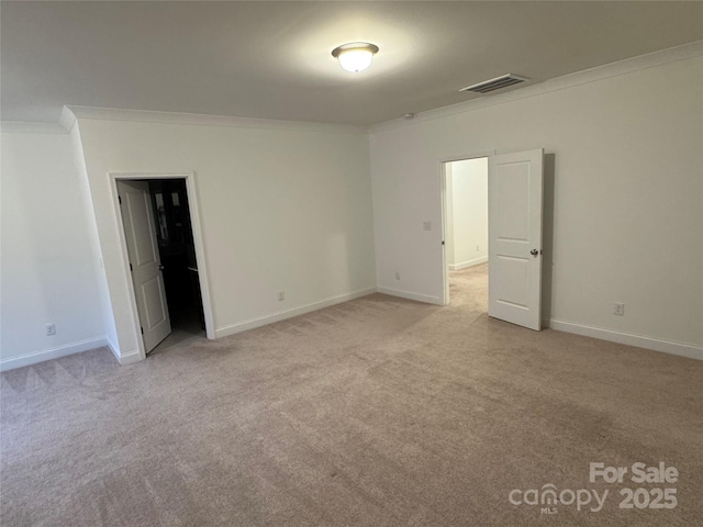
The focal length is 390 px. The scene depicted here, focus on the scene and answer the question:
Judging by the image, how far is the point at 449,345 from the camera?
4043 mm

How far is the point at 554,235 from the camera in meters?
4.13

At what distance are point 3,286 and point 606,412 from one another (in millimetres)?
5766

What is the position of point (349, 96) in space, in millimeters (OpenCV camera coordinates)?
(-17, -1713, 3941)

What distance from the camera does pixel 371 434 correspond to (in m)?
2.63

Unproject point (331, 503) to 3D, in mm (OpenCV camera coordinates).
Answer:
(-109, 1290, 2072)

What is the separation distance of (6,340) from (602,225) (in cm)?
634

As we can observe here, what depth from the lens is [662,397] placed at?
2.83m

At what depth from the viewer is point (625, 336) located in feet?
12.3

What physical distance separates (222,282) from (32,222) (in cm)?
209

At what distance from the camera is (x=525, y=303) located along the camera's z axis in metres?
4.32

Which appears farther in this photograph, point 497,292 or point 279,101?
point 497,292

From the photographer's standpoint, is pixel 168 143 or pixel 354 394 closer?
pixel 354 394

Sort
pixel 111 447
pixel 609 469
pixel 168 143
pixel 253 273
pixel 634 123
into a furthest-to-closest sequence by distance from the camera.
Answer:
pixel 253 273 > pixel 168 143 > pixel 634 123 > pixel 111 447 > pixel 609 469

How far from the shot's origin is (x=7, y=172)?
13.3 feet

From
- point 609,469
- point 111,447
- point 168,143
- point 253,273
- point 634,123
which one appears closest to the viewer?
point 609,469

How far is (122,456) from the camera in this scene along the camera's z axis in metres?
2.59

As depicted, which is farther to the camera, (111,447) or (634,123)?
(634,123)

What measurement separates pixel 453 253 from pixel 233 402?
5466mm

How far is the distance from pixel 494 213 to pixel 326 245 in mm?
2367

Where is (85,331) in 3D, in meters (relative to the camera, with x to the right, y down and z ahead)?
(-3.20, 0.81, 4.63)

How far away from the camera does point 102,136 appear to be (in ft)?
12.5

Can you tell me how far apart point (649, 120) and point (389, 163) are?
317 cm
